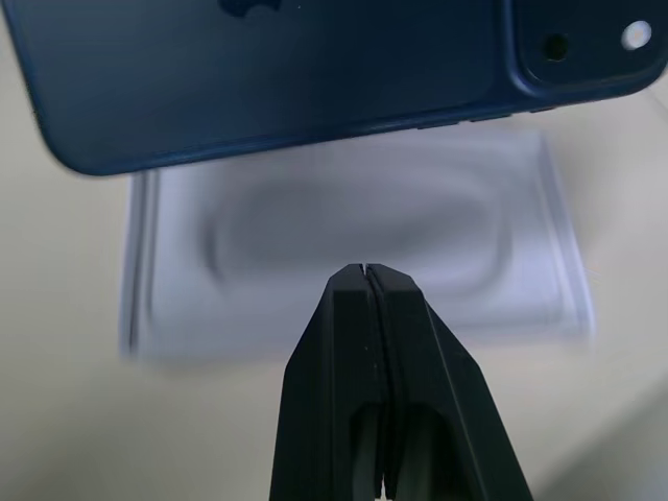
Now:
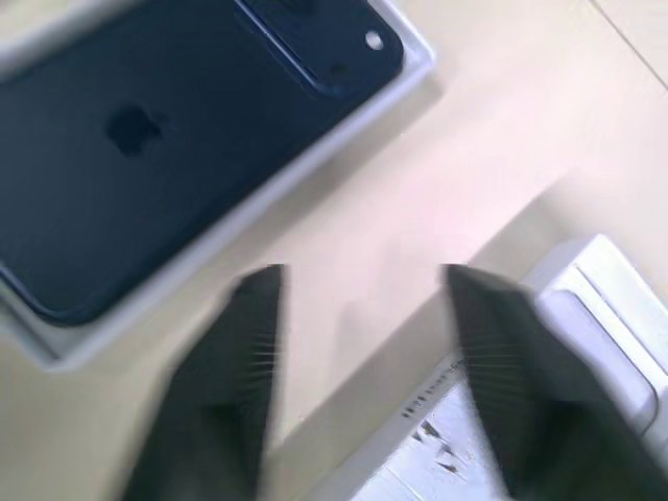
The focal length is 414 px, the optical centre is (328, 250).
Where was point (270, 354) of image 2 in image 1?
on the gripper
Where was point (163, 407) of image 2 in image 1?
on the gripper
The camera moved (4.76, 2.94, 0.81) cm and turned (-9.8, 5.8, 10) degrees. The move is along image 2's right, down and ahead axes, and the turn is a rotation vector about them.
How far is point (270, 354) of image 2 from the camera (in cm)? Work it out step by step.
Match in image 1: it moves with the camera, so can't triangulate
Depth ≈ 7.8 cm
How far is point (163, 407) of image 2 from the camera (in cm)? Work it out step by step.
Match in image 1: it moves with the camera, so can't triangulate
Depth ≈ 6.4 cm
